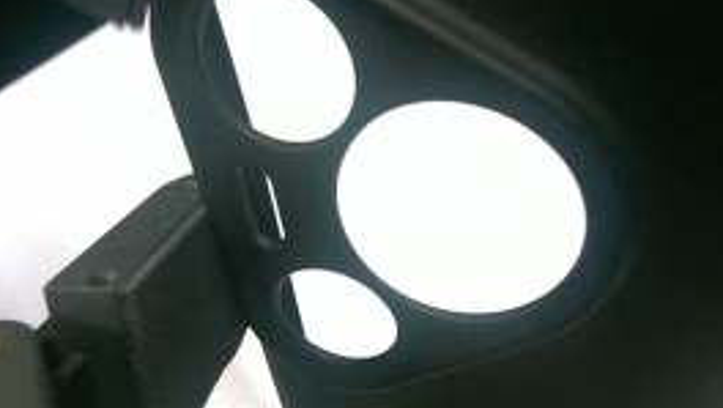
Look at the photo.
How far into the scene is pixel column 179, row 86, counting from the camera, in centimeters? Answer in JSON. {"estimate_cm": 7.3}
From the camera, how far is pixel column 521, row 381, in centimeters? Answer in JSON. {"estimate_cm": 7.8}
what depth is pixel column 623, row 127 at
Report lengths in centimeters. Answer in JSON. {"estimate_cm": 5.9}
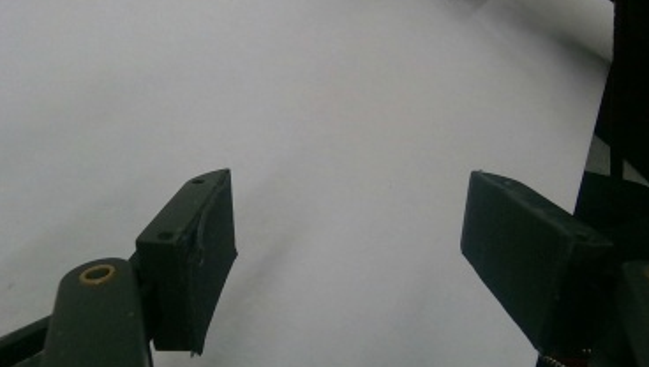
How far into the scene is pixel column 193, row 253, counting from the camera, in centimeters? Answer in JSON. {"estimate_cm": 7.4}
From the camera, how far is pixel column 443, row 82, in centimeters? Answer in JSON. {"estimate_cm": 26.7}
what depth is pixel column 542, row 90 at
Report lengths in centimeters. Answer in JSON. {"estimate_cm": 30.9}
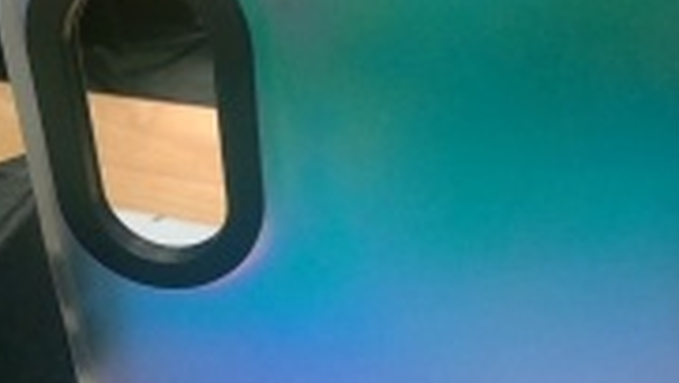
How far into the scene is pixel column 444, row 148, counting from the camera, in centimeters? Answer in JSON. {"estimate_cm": 7.0}
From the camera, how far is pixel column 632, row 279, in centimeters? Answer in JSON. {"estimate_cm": 7.5}
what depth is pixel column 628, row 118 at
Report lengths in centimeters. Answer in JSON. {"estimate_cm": 6.8}
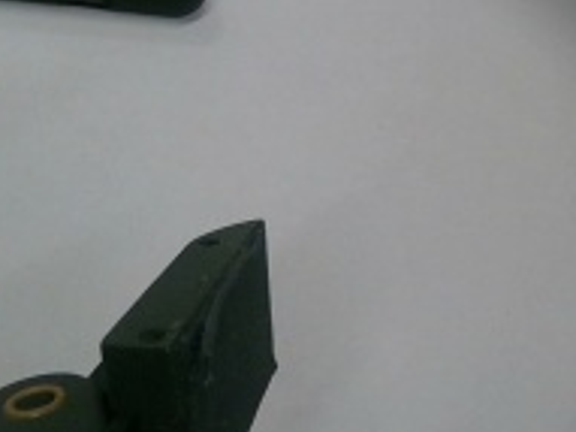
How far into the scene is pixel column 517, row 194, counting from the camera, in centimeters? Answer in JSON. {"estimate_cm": 22.4}
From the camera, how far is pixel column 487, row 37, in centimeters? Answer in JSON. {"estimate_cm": 27.1}
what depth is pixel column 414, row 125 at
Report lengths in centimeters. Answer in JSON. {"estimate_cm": 23.0}
